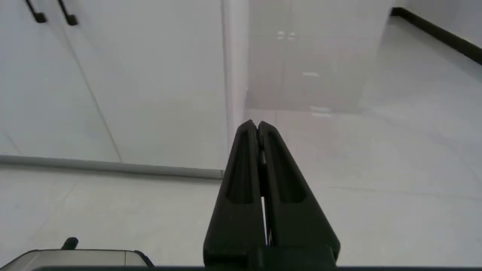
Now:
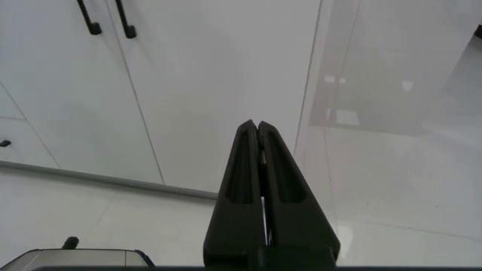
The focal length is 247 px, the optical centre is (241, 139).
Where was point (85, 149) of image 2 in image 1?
[45, 134]
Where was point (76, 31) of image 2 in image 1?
[24, 20]
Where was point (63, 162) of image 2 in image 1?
[26, 150]
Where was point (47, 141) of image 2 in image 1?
[8, 129]
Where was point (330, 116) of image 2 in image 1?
[283, 101]
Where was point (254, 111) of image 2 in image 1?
[187, 85]
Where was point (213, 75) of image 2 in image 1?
[147, 55]
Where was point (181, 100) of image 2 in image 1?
[124, 80]
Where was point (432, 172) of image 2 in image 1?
[366, 142]
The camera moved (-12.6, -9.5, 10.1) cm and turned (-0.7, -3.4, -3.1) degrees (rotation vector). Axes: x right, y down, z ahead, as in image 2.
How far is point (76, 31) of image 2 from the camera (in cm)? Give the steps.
Match in image 1: (24, 20)
Lens distortion: too large to triangulate
Depth ~ 50.7 cm
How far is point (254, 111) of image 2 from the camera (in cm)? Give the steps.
Match in image 1: (187, 85)
Lens distortion: small
Without the rotation = (187, 85) rotated by (0.7, 3.4, 3.1) degrees = (205, 80)
Parallax in x = 205 - 254 = -49 px
Pixels from centre = 205 - 241 = -36 px
Depth = (focal length * move right - pixels from centre * move ahead) / parallax = (247 * (-12.6) - (-36) * 10.1) / (-49) = (-3112.2 - (-363.6)) / (-49) = -2748.6 / (-49) = 56.1 cm
